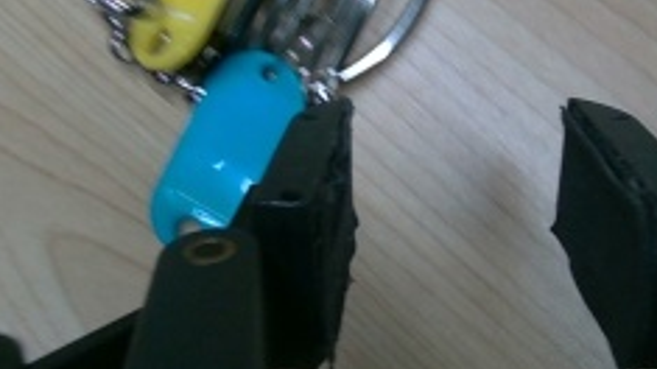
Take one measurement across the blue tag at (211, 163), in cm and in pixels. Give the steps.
Physical span: about 4.4 cm
Endpoints: (163, 241), (277, 59)
Apparent span = sqrt((277 - 163)^2 + (241 - 59)^2) = 215 px
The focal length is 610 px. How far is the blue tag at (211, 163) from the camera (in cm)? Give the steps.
Distance = focal length * physical span / apparent span = 610 * 4.4 / 215 = 12.5 cm
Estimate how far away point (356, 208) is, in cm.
13.5
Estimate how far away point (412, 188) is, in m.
0.136
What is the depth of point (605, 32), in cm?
14.4
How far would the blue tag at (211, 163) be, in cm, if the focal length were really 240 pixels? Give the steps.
Distance = focal length * physical span / apparent span = 240 * 4.4 / 215 = 4.9 cm
